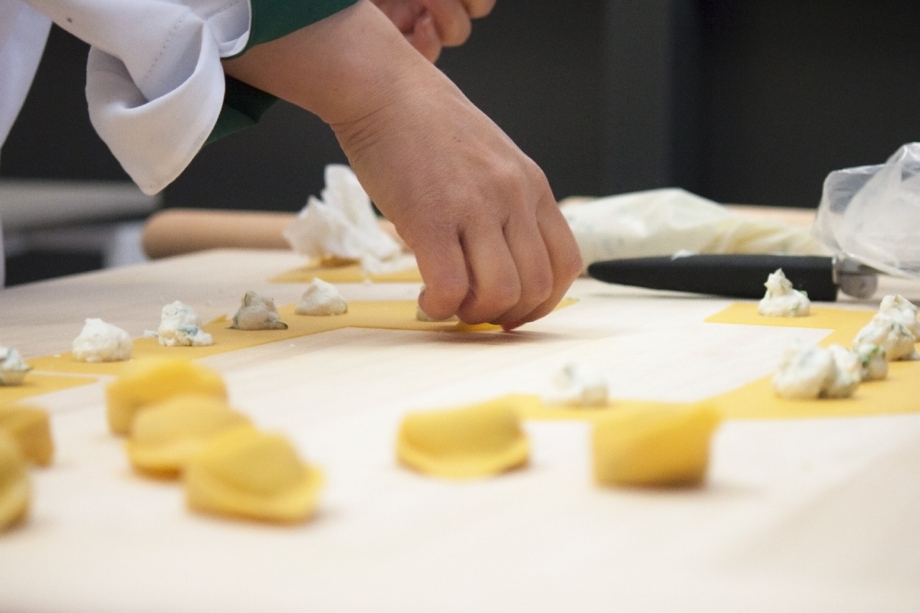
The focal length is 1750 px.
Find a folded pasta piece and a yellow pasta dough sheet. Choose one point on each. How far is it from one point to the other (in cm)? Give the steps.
Folded pasta piece: pixel (251, 478), depth ≈ 53.4 cm
Yellow pasta dough sheet: pixel (264, 336), depth ≈ 79.4 cm
Offset in the image plane ≈ 4.6 cm
Depth offset = 79.4 - 53.4 = 26.0 cm
Straight-line distance = sqrt(offset in the image plane^2 + depth offset^2) = sqrt(4.6^2 + 26.0^2) = 26.4 cm
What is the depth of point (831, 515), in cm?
54.1
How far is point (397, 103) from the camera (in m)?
0.807
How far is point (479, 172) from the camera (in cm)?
79.9
